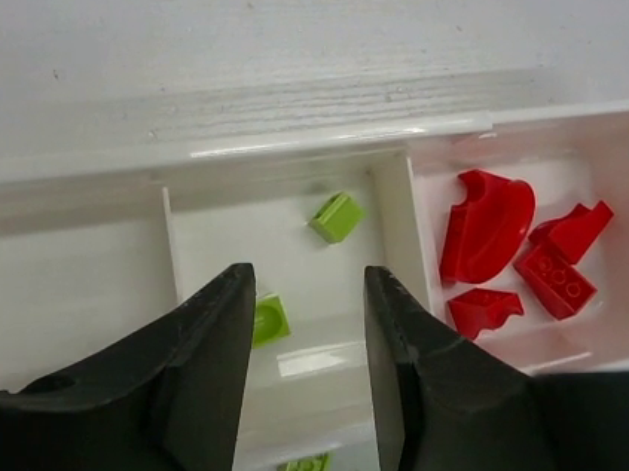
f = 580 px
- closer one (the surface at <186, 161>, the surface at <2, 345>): surface at <186, 161>
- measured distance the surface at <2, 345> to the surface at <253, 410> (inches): 3.7
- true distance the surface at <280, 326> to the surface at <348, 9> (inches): 5.5
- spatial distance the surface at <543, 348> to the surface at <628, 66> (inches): 6.1
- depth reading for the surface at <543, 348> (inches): 9.3
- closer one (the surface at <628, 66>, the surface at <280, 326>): surface at <280, 326>
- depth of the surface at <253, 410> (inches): 9.2
